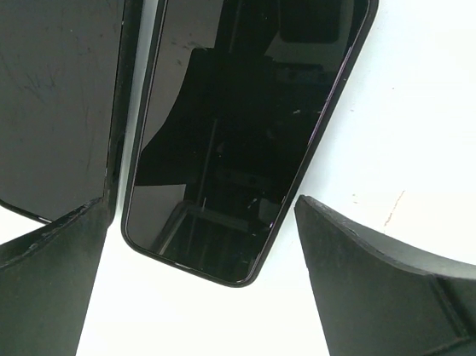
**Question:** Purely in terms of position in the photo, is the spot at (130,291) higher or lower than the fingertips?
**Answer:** Lower.

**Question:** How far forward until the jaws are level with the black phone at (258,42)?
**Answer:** 1.3 in.

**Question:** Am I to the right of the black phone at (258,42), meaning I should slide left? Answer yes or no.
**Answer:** No.

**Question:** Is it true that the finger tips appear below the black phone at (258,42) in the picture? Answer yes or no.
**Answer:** Yes.

